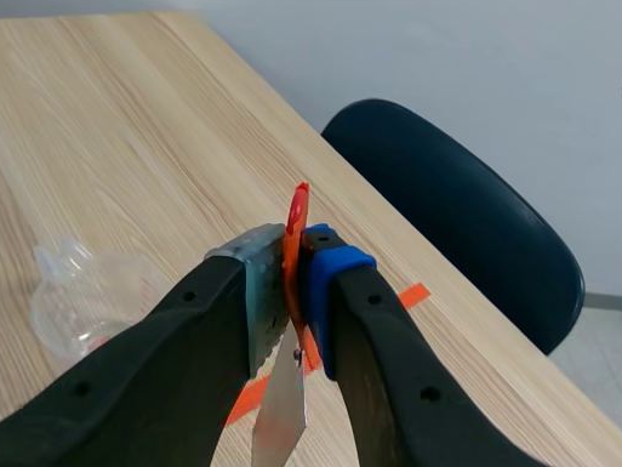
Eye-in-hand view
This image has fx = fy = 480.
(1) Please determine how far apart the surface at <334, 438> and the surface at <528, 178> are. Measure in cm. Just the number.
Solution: 96.8
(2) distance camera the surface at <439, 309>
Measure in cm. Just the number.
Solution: 53.6
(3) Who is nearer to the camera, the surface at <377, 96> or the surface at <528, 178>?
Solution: surface at <377, 96>
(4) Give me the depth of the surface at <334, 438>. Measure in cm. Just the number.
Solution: 41.2
